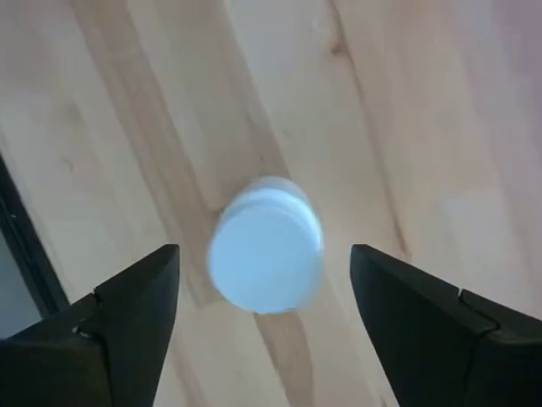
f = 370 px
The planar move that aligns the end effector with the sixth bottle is 0.2 centimeters to the left and 0.1 centimeters up.
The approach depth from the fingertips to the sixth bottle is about 0.9 centimeters.
